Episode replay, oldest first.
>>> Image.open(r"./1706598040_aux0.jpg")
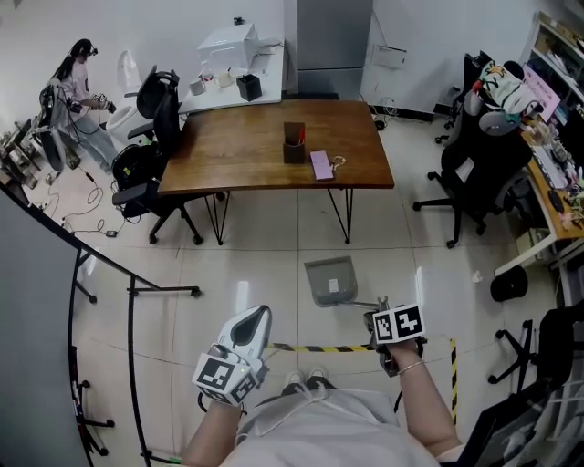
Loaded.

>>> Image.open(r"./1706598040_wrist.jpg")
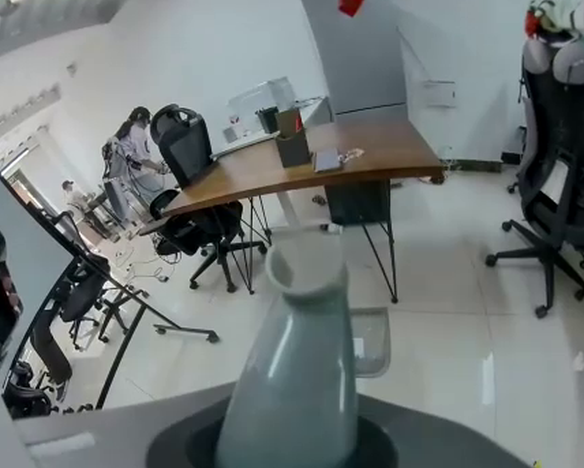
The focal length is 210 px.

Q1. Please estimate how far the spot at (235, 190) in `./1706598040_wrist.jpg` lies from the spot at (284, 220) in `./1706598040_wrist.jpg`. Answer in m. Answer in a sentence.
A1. The vector from the spot at (235, 190) in `./1706598040_wrist.jpg` to the spot at (284, 220) in `./1706598040_wrist.jpg` has a length of 1.15 metres.

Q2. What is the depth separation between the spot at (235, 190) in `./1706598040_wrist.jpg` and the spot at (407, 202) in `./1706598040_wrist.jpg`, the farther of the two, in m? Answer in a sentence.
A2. With the spot at (235, 190) in `./1706598040_wrist.jpg` set to zero depth, the spot at (407, 202) in `./1706598040_wrist.jpg` sits at 0.88 metres.

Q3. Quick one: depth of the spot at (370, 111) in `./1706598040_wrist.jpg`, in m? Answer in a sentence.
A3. The camera is separated from the spot at (370, 111) in `./1706598040_wrist.jpg` by 1.35 metres.

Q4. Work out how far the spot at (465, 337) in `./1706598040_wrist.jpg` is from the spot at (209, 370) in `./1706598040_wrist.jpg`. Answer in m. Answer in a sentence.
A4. The real-world distance between the spot at (465, 337) in `./1706598040_wrist.jpg` and the spot at (209, 370) in `./1706598040_wrist.jpg` is approximately 1.32 metres.

